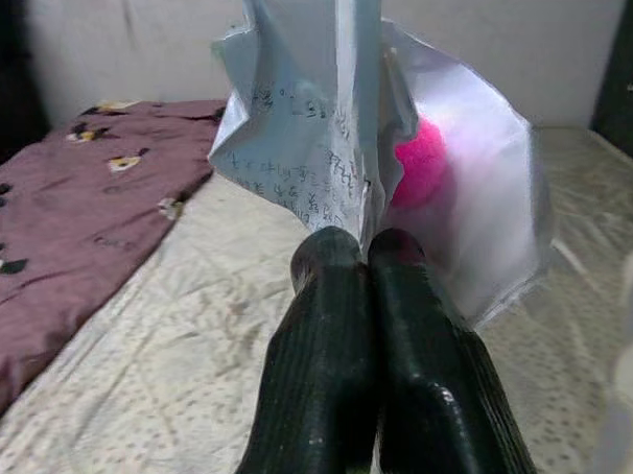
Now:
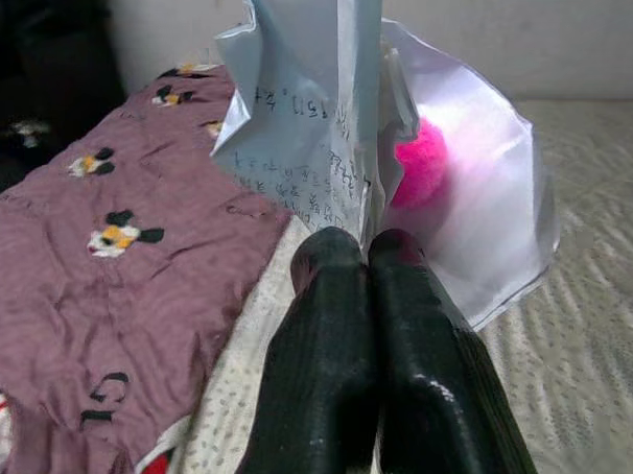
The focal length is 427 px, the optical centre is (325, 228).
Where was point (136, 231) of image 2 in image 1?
[0, 263]
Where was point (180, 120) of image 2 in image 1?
[86, 156]
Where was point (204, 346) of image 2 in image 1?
[14, 370]
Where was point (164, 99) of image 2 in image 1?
[79, 136]
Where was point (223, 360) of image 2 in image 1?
[35, 384]
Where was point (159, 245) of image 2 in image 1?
[15, 276]
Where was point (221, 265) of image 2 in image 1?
[66, 293]
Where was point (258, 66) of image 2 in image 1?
moved
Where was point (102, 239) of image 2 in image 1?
out of view
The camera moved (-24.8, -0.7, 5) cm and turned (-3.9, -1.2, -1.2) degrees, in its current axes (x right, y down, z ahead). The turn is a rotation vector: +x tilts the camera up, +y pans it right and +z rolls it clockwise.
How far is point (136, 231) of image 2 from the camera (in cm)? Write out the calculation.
Same point in image 1: (0, 263)
Lens distortion: small
Corrected for the turn = (0, 263) rotated by (3.9, 1.2, 1.2) degrees = (14, 227)
Disparity in x = 14 - 136 = -122 px
Pixels from centre = 14 - 325 = -311 px
Depth = (focal length * move right - pixels from centre * move ahead) / disparity = (427 * (-24.8) - (-311) * 5) / (-122) = (-10589.6 - (-1555)) / (-122) = -9034.6 / (-122) = 74.1 cm
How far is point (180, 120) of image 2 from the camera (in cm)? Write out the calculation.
Same point in image 1: (86, 156)
Lens distortion: small
Corrected for the turn = (86, 156) rotated by (3.9, 1.2, 1.2) degrees = (96, 122)
Disparity in x = 96 - 180 = -84 px
Pixels from centre = 96 - 325 = -229 px
Depth = (focal length * move right - pixels from centre * move ahead) / disparity = (427 * (-24.8) - (-229) * 5) / (-84) = (-10589.6 - (-1145)) / (-84) = -9444.6 / (-84) = 112.4 cm
